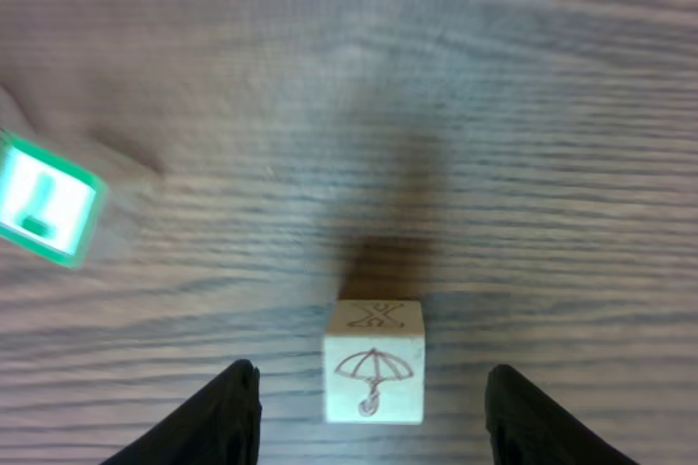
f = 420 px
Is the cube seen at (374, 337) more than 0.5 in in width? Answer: Yep.
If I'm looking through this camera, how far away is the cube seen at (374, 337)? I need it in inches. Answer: 4.8
